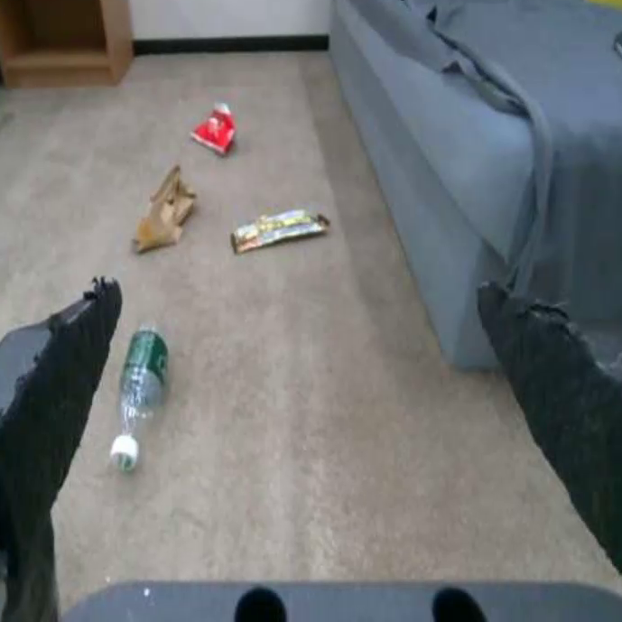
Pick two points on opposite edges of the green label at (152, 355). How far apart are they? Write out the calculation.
Real size ≈ 5.5 cm
Endpoints: (128, 349), (167, 360)
Size in pixels = √((167 − 128)² + (360 − 349)²) = 41 px
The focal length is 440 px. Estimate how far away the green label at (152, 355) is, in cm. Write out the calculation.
Depth = focal length × real size / size in pixels = 440 × 5.5 / 41 = 59.0 cm
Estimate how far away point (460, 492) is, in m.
0.55
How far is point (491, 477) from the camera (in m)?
0.56
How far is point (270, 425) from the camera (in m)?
0.61
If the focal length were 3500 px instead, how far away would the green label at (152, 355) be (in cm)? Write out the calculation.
Depth = focal length × real size / size in pixels = 3500 × 5.5 / 41 = 469.5 cm
